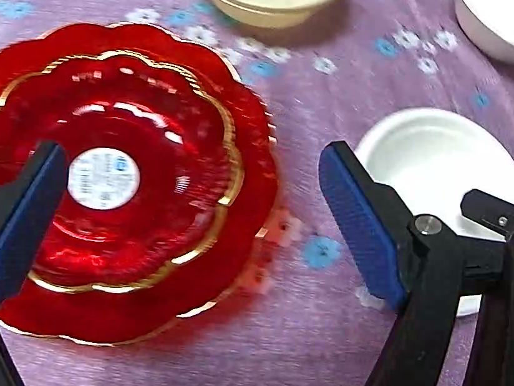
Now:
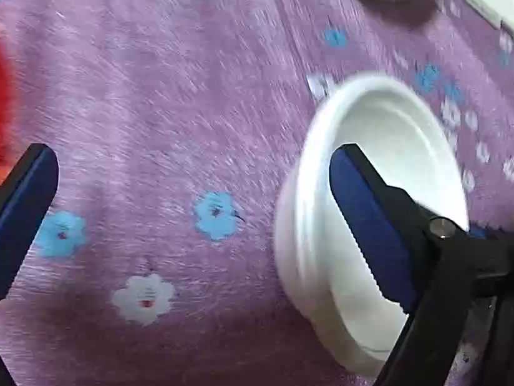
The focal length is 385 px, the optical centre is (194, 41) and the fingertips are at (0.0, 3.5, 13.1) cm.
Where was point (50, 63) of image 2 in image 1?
[299, 136]
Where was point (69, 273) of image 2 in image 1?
[328, 280]
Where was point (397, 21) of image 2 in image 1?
out of view
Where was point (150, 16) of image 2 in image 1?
[358, 97]
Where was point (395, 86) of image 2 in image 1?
out of view
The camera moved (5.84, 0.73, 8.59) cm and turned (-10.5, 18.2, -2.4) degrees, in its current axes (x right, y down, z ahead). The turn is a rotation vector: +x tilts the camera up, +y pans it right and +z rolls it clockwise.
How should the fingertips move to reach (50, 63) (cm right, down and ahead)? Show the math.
Same point in image 1: (299, 136)
Lens distortion: too large to triangulate
Depth by eye ≈ 18.3 cm
Right of the camera ≈ -7.2 cm
Down from the camera ≈ 1.1 cm
From the fingertips = (right, down, depth) - fingertips = (-7.2, 1.1, 18.3) - (0.0, 3.5, 13.1) = (-7.2, -2.4, 5.2) cm
Between the fingers? no
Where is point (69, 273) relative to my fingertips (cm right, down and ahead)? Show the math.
Same point in image 1: (328, 280)
Lens distortion: too large to triangulate
Depth by eye ≈ 12.7 cm
Right of the camera ≈ -5.0 cm
Down from the camera ≈ 9.3 cm
From the fingertips = (right, down, depth) - fingertips = (-5.0, 9.3, 12.7) - (0.0, 3.5, 13.1) = (-5.0, 5.8, -0.4) cm
Between the fingers? no
